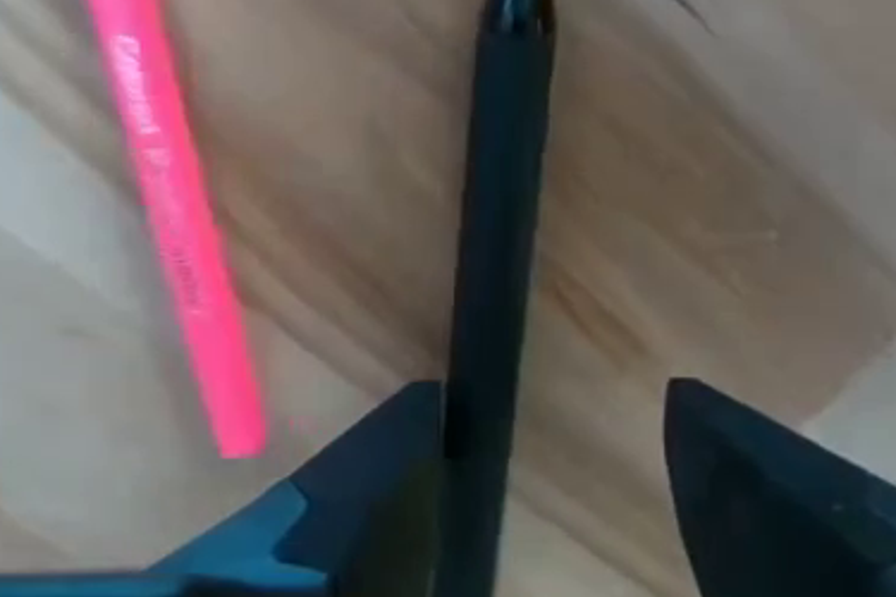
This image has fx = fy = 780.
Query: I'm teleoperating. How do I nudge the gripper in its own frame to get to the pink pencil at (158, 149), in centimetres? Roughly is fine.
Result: 5 centimetres to the left / 4 centimetres up / 0 centimetres forward
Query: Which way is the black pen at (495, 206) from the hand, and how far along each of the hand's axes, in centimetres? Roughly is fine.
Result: 1 centimetre to the left / 3 centimetres up / 0 centimetres forward
